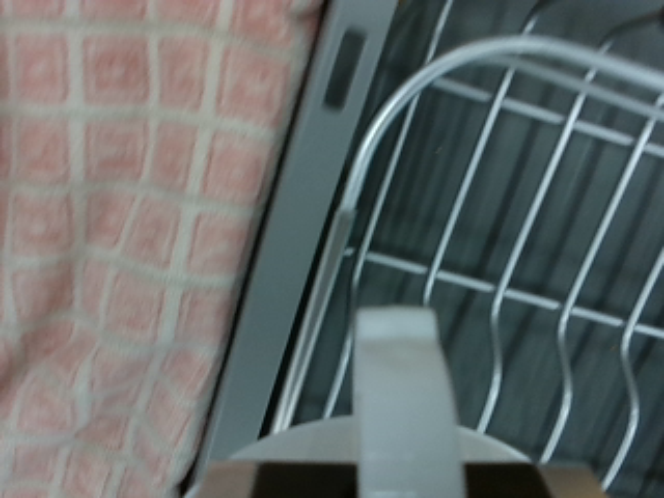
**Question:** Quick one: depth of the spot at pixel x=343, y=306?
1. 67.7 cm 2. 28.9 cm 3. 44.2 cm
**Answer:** 2

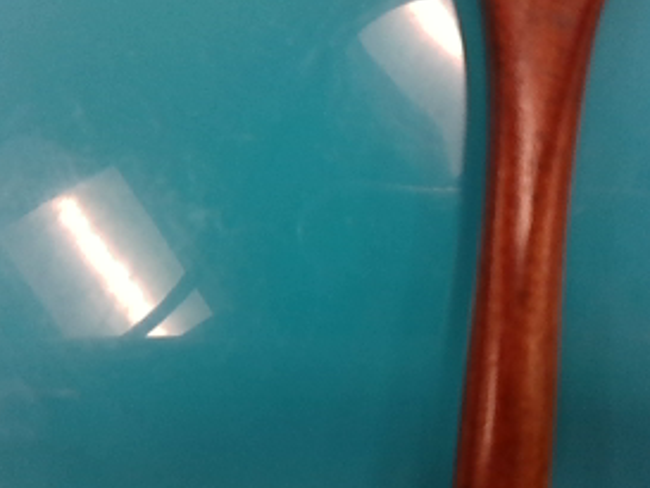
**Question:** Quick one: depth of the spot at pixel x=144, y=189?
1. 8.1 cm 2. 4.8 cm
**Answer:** 1

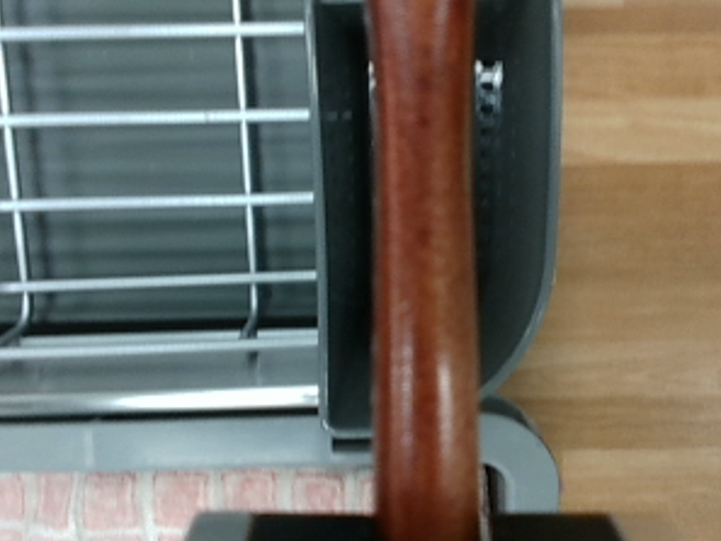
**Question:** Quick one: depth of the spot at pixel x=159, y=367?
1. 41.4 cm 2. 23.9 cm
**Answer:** 2

